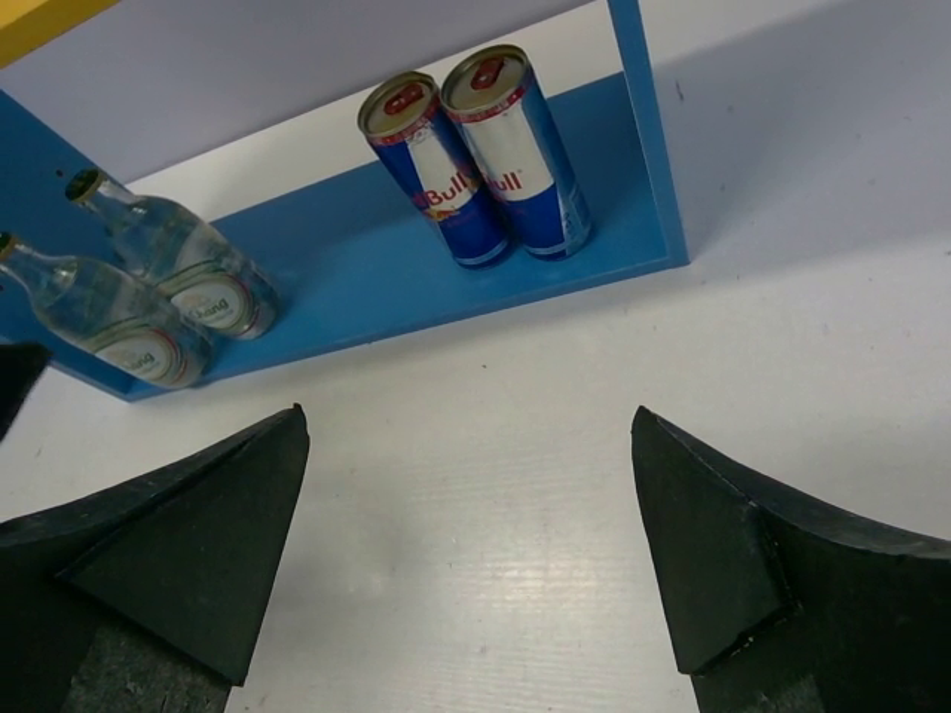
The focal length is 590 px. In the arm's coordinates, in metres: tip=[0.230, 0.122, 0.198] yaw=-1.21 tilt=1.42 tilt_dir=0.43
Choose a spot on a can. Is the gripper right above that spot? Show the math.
Can: pixel (494, 100)
Spot straight below the gripper: (632, 563)
Offset right in the image ≈ -0.016 m
Offset up in the image ≈ 0.203 m
Image right, in the arm's axes = (cos(yaw), sin(yaw)) = (cos(-1.21), sin(-1.21)) = (0.353, -0.936)
Image up, in the arm's axes = (-sin(yaw), cos(yaw)) = (0.936, 0.353)
Move = offset right * image right + offset up * image up = -0.016 * (0.353, -0.936) + 0.203 * (0.936, 0.353) = (0.184, 0.087) m
Target = tip + move = (0.230, 0.122) + (0.184, 0.087) = (0.414, 0.209) m
Length of the move = sqrt(0.184^2 + 0.087^2) = 0.204 m
Lined up (within 0.02 m)? 0.204 >= 0.02, so no
